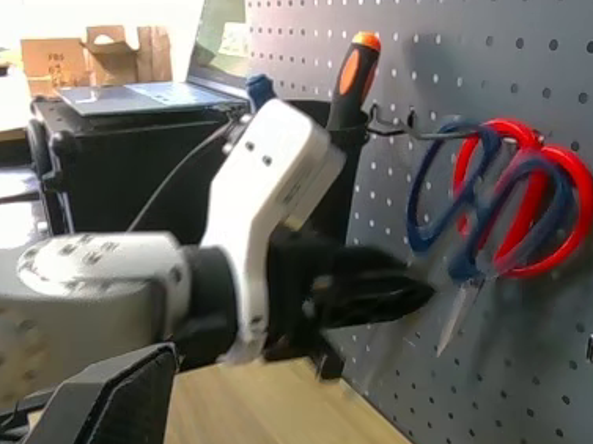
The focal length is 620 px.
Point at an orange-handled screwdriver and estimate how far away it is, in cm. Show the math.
Location: (356, 74)
Edges: (338, 129), (370, 33)
Apparent size = sqrt((370 - 338)^2 + (129 - 33)^2) = 101 px
Physical size: about 6.6 cm
Depth = focal length * physical size / apparent size = 620 * 6.6 / 101 = 40.5 cm
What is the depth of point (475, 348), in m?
0.413
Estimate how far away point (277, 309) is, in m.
0.289
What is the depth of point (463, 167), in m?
0.371
